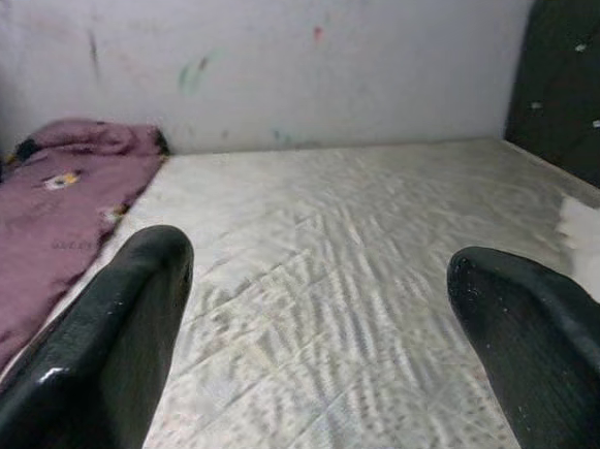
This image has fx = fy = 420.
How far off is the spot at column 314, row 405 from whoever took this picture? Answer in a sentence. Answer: The spot at column 314, row 405 appears at a camera distance of 53.5 centimeters.
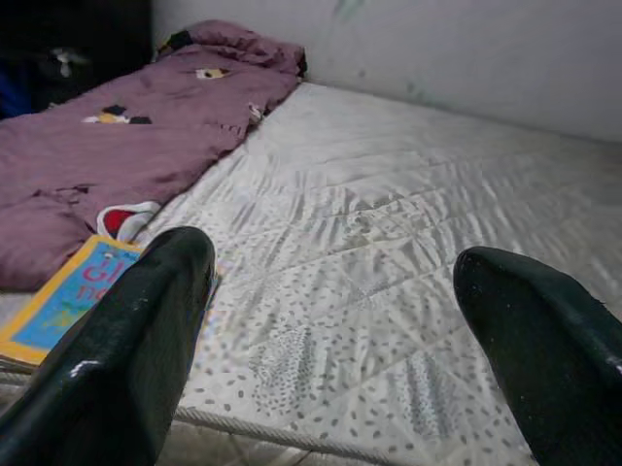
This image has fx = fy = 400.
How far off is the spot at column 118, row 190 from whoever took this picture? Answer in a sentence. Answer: The spot at column 118, row 190 appears at a camera distance of 57.8 centimeters.
